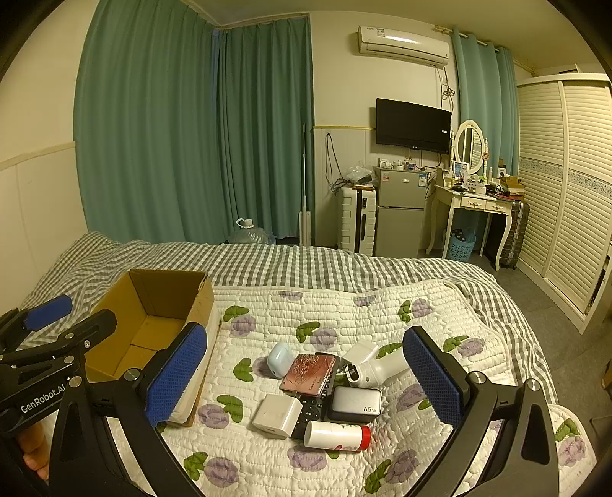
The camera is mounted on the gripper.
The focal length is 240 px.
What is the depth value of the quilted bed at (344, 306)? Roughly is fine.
It's 42cm away.
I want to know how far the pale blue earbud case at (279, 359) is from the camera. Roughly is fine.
Close to 32cm.
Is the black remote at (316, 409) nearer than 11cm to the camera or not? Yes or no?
no
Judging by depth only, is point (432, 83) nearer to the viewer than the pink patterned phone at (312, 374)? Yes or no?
no
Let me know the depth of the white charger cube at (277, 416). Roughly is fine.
I'd say 24cm.
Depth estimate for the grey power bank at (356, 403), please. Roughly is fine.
25cm, roughly.
